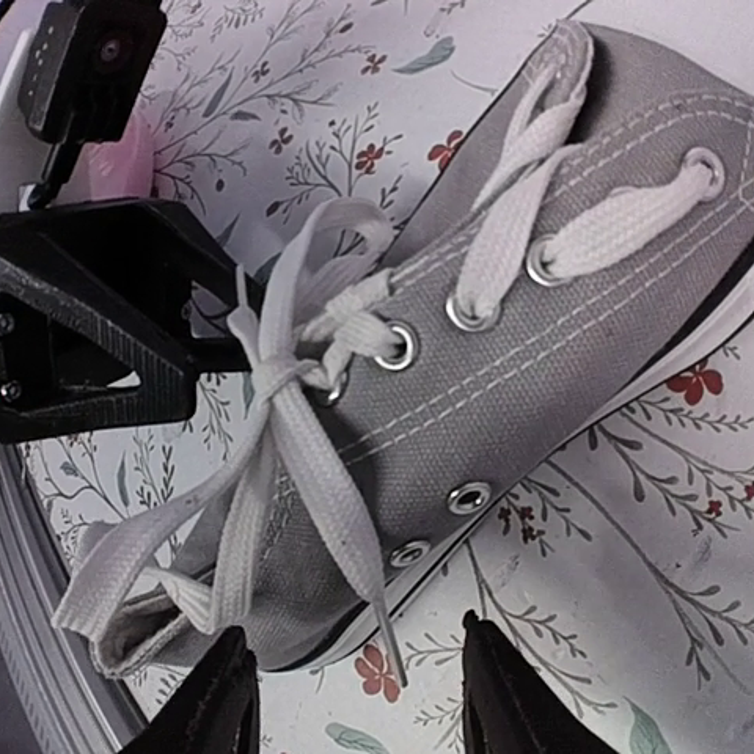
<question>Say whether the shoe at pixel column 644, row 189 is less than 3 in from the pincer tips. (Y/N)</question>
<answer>N.</answer>
